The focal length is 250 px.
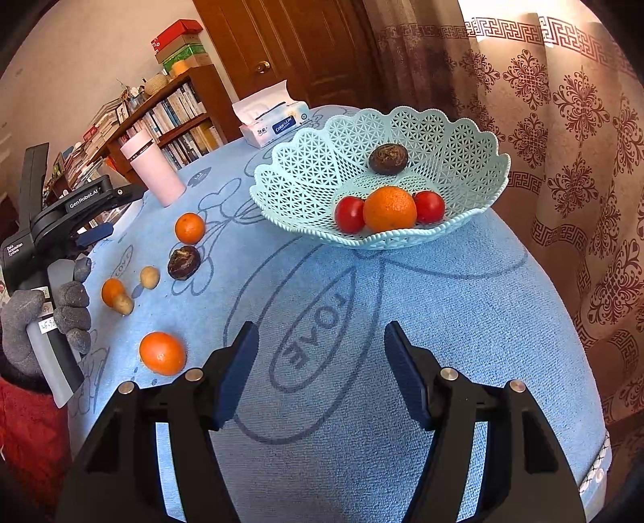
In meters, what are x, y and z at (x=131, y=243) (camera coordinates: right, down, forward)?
(-0.348, -0.036, 0.362)

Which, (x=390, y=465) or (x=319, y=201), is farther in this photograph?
(x=319, y=201)

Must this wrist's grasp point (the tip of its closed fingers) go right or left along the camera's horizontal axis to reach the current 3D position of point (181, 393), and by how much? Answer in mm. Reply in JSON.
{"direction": "left", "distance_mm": 45}

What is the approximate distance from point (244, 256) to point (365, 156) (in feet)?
0.558

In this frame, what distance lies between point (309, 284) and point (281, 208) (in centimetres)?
6.8

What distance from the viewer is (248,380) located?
0.471 feet

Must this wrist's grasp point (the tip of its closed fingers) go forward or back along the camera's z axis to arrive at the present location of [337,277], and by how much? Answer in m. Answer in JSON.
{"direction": "forward", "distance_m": 0.047}

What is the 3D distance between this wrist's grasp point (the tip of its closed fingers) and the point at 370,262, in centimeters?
6.9

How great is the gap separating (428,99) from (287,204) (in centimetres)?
80.5

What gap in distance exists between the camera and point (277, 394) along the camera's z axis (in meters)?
0.131

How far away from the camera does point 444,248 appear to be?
16.4 centimetres

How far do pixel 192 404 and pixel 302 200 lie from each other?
19.8cm

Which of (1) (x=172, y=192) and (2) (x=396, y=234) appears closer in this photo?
(2) (x=396, y=234)

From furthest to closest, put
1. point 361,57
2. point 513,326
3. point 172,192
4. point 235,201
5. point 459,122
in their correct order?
point 361,57 > point 172,192 > point 235,201 > point 459,122 > point 513,326

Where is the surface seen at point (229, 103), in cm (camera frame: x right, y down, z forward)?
(-48.9, -86.8, 107.3)

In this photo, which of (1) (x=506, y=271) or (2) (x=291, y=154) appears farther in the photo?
(2) (x=291, y=154)

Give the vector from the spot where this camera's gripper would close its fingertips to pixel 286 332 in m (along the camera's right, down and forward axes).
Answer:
(-0.023, 0.010, 0.030)

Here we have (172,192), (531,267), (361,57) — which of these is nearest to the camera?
(531,267)

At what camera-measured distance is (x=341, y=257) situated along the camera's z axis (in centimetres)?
18.8

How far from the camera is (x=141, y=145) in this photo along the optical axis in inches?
12.65

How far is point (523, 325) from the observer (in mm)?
103

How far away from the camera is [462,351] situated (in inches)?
4.30

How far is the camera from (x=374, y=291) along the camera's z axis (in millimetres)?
159

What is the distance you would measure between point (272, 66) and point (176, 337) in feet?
4.338

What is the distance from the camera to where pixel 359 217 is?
0.183 metres

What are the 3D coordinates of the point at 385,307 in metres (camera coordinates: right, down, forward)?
(0.041, 0.027, 0.147)

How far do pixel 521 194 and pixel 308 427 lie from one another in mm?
718
